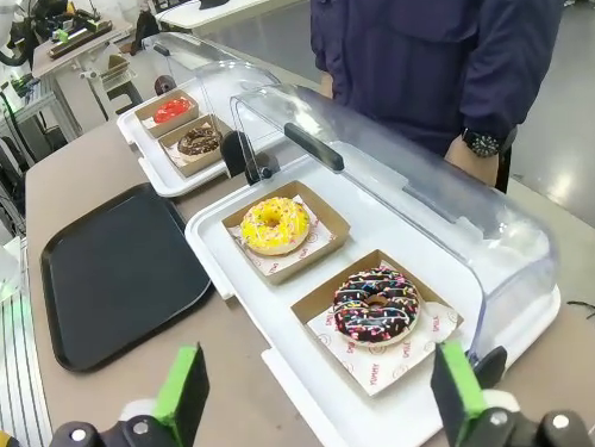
Q1. Guess how far point (265, 435) is from the lens. Answer in centimetres.
A1. approximately 41.2 cm

Q2. Can you estimate how far point (492, 434) is from point (475, 398) in centimetres?
A2. approximately 1.6 cm

Q3. Please estimate how far point (467, 444) lies from point (265, 435). Answer in centimetres.
A3. approximately 37.7 cm

Q4. Say the depth of point (577, 428). Answer in centimetres.
A4. approximately 7.9 cm

Q5. how far away is point (475, 398) from the camera in this shot
Answer in centimetres.
A5. approximately 9.9 cm

Q6. Tell me the distance from the viewpoint to point (492, 434). Answer in centimetres.
A6. approximately 8.4 cm

